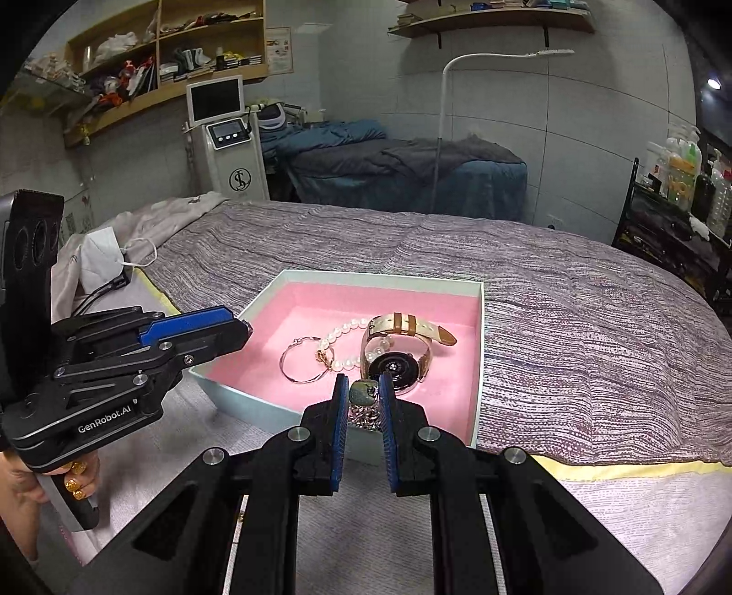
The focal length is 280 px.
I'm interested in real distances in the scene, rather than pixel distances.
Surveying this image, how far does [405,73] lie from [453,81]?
42.4 centimetres

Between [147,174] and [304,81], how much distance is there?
5.935ft

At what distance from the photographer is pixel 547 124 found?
878 mm

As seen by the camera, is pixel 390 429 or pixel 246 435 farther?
pixel 246 435

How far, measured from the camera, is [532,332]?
22.7 centimetres

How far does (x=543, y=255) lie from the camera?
1.093ft

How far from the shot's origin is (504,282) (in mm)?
286

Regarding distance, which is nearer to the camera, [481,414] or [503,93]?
[481,414]

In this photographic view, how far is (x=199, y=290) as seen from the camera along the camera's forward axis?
0.354m

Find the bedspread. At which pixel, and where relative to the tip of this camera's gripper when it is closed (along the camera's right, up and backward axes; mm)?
(571, 294), offset (233, 53, -128)

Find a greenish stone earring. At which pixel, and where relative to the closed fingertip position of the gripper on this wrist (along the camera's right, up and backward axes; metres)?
(363, 392), offset (-0.002, -0.001, 0.008)

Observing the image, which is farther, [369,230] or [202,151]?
[202,151]

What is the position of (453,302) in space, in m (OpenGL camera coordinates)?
(0.077, 0.005, -0.239)

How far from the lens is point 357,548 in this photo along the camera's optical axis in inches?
4.48

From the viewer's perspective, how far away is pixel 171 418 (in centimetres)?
18.9

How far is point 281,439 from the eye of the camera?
0.247ft

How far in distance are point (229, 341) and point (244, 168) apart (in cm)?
156.9

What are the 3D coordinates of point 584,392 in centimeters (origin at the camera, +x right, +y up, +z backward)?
(16.7, -6.5, -16.0)

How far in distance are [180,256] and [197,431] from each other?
0.390 m
